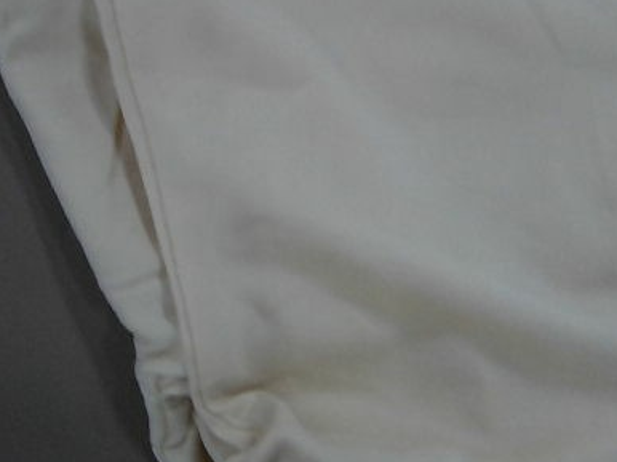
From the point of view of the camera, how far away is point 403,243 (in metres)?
0.187

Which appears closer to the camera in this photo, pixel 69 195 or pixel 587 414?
pixel 69 195

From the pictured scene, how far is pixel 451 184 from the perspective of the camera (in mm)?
197

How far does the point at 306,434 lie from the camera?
6.74 inches

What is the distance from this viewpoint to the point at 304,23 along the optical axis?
0.192 metres

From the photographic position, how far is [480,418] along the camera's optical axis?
0.620 feet

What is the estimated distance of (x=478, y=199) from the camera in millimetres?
199

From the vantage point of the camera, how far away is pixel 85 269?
7.04 inches

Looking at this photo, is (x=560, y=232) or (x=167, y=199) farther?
(x=560, y=232)

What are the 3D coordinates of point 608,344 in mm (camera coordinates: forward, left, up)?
(196, -76, -29)

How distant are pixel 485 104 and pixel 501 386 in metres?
0.073

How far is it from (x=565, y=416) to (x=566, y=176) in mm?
62

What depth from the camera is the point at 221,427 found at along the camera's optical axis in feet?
0.555

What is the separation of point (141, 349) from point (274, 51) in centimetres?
8.1

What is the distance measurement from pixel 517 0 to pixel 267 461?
13.3 centimetres

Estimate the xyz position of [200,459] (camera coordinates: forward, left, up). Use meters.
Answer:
(0.174, 0.025, -0.053)

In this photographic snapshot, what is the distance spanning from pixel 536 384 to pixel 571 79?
3.22 inches

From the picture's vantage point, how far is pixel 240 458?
0.166m

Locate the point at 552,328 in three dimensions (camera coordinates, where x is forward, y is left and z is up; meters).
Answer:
(0.193, -0.061, -0.024)

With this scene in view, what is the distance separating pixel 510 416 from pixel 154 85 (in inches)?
4.73
